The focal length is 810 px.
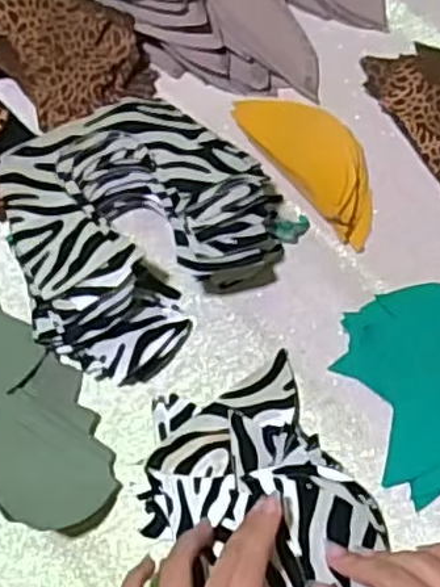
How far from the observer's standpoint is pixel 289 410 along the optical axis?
50.5 cm

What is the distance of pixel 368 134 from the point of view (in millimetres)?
598

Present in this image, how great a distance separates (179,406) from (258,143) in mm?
196

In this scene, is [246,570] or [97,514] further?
[97,514]

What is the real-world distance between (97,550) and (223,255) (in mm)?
198

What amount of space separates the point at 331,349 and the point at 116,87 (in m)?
0.258

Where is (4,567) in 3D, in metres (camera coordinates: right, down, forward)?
(-0.130, 0.167, 0.497)

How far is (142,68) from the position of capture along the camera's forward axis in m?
0.631

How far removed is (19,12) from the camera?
639 millimetres

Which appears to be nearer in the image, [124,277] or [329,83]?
[124,277]

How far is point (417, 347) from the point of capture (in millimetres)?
502

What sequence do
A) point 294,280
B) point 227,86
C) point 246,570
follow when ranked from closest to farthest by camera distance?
point 246,570 < point 294,280 < point 227,86

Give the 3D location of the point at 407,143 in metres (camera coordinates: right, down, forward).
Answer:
(0.138, -0.110, 0.589)

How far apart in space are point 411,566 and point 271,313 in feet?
0.640

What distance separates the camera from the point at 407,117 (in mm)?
591

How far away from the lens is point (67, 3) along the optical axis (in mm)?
635

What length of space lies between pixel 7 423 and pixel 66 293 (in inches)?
3.51

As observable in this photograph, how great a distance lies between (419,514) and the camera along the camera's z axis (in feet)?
1.593

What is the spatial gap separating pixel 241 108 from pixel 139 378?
21.7cm

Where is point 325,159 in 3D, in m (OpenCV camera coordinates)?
(0.074, -0.093, 0.563)

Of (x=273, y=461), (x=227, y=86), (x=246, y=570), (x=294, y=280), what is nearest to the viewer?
(x=246, y=570)

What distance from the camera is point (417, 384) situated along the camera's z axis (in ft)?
1.640
